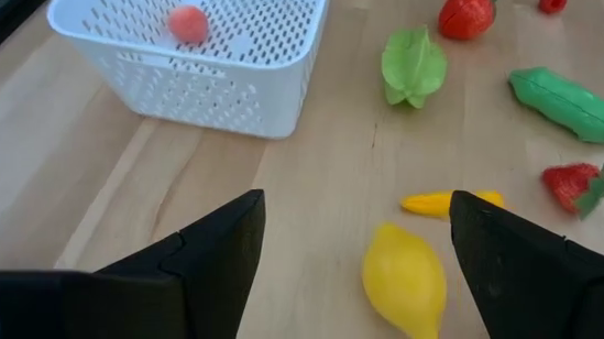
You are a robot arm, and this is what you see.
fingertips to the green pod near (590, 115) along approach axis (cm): 15.5
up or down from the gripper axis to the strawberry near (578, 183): down
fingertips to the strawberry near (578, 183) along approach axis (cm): 11.1
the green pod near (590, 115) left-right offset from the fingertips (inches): right by 7.4
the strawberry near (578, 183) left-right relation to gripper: right
